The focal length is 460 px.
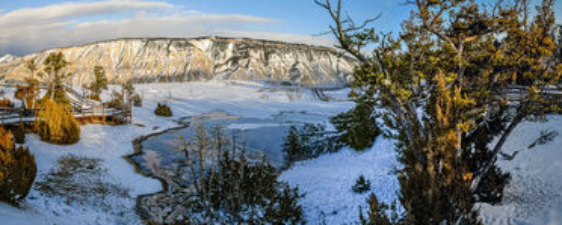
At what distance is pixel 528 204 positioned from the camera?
12239mm

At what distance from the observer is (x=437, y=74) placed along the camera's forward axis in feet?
36.5

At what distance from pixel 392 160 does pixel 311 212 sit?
243 inches

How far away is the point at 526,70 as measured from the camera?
1284 centimetres

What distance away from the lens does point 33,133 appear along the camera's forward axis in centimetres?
2474

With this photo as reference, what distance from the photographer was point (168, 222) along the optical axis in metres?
14.4

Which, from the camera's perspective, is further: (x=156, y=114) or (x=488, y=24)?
(x=156, y=114)

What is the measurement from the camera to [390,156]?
69.8ft

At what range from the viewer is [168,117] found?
4436 centimetres

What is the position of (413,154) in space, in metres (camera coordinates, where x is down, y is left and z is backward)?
(0.91, -2.75, -10.53)

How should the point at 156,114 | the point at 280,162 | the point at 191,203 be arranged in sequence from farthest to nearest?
the point at 156,114 > the point at 280,162 > the point at 191,203

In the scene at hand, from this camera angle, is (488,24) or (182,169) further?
(182,169)

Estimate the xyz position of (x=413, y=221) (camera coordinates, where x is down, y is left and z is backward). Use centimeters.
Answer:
(210, -248, -951)

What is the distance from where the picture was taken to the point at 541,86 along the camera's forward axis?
1205 cm

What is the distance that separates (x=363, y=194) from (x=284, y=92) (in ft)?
201

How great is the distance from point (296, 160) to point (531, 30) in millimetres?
14783

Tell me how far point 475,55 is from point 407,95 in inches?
106

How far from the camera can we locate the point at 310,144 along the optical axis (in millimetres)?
27300

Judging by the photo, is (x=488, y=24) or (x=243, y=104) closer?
(x=488, y=24)

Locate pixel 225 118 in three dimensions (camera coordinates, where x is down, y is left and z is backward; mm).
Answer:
(633, 5800, -46863)

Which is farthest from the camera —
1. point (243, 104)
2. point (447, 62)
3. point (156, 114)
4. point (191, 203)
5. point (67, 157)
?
point (243, 104)

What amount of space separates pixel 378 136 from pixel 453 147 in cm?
1474

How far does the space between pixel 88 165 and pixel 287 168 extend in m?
9.73
